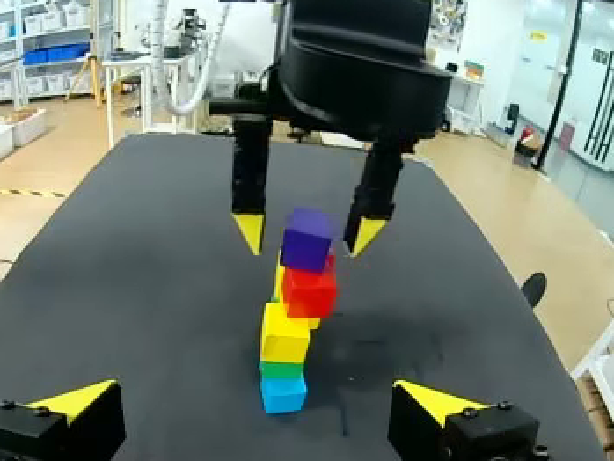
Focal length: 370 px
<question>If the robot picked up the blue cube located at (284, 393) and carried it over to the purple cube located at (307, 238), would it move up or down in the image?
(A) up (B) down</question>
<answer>A</answer>
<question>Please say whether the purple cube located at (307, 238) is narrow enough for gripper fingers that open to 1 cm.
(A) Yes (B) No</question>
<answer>B</answer>
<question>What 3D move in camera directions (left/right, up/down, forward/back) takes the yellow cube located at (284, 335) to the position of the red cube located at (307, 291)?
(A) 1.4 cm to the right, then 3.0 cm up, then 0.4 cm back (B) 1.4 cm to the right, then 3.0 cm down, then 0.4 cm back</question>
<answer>A</answer>
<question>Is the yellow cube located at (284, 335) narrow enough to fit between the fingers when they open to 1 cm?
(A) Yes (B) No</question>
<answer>B</answer>
